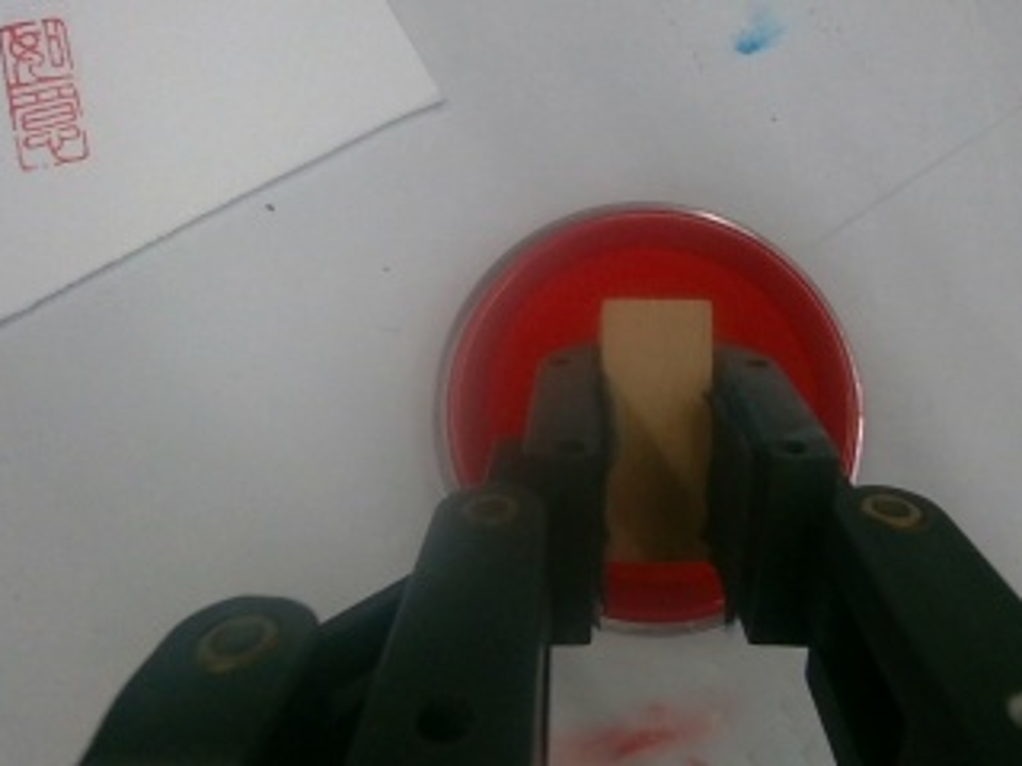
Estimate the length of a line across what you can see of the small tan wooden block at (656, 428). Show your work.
True size ≈ 3.6 cm
Edge pixels: (656, 301), (656, 560)
Apparent size = 560 - 301 = 259 px
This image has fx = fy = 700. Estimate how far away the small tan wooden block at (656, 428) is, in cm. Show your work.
Depth = focal length × true size / apparent size = 700 × 3.6 / 259 = 9.7 cm
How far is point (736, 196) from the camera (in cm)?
14.9
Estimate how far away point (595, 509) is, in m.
0.08
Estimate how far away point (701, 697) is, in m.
0.13
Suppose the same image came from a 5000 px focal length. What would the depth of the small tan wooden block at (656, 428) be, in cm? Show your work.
Depth = focal length × true size / apparent size = 5000 × 3.6 / 259 = 69.5 cm
